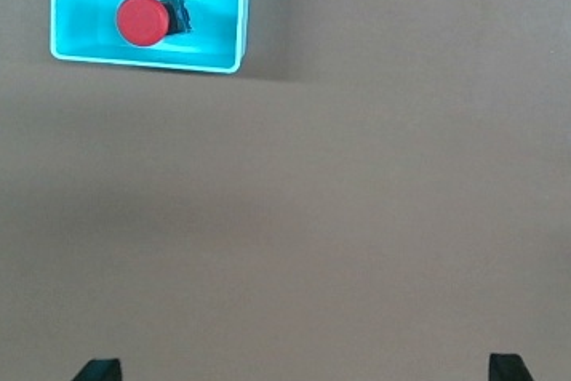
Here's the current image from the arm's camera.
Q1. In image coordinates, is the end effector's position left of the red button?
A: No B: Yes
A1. A

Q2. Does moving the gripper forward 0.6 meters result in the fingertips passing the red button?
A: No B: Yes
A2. B

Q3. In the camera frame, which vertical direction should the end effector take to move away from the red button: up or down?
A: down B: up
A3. A

